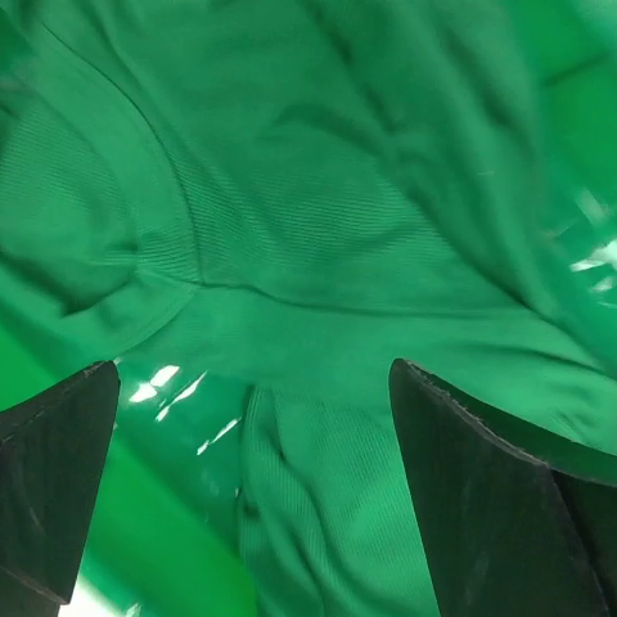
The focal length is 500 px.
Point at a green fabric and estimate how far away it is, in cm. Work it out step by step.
Pixel: (286, 196)
Edges: (80, 356), (517, 48)
Span in the image = √((517 - 80)² + (356 - 48)²) = 535 px
Actual span ≈ 20.0 cm
Depth = focal length × actual span / span in the image = 500 × 20.0 / 535 = 18.7 cm
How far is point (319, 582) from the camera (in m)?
0.232
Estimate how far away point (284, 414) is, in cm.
21.6
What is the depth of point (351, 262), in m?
0.202
